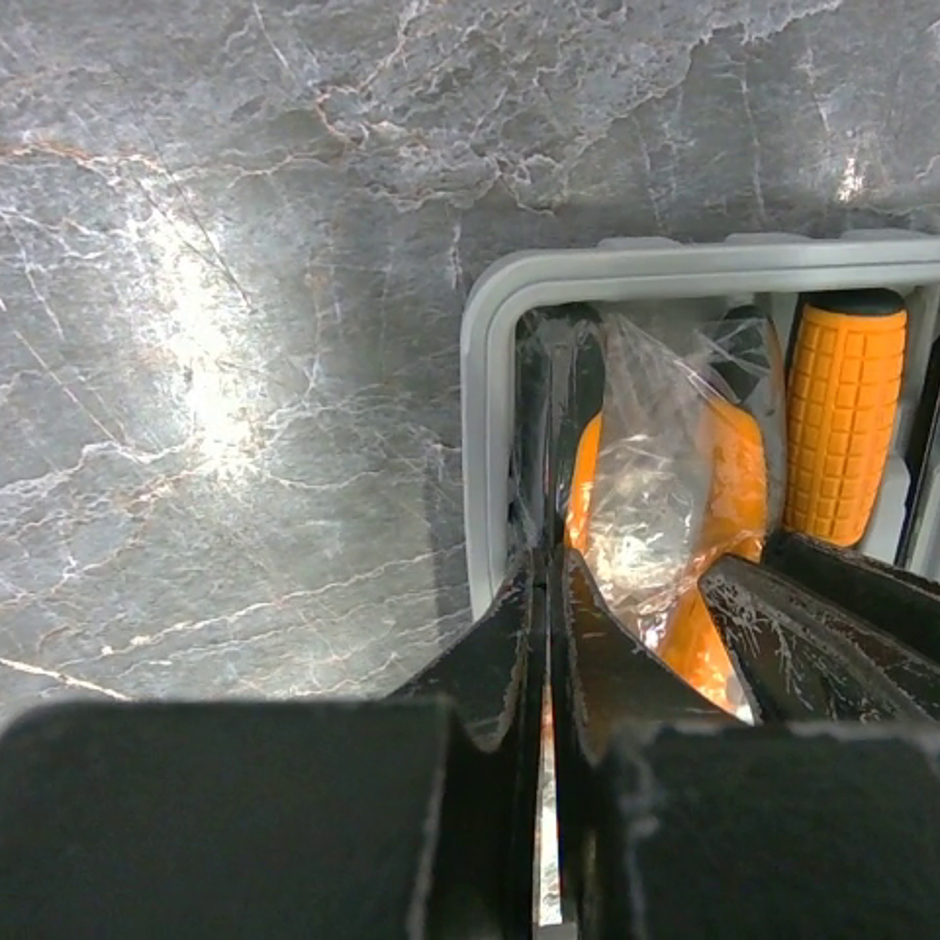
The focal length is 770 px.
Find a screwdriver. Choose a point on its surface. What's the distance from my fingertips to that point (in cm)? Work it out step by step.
Where the fingertips would meet: at (549, 573), depth ≈ 14.9 cm
Screwdriver: at (850, 331), depth ≈ 14.6 cm
Forward = object depth - fingertip depth = 14.6 - 14.9 = -0.3 cm
Right of the fingertips ≈ 5.8 cm
Down from the fingertips ≈ -4.6 cm
Total distance = √(forward² + right² + down²) = √((-0.3)² + 5.8² + (-4.6)²) = 7.4 cm
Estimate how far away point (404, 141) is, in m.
0.135
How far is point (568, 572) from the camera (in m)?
0.132
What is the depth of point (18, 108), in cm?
12.0
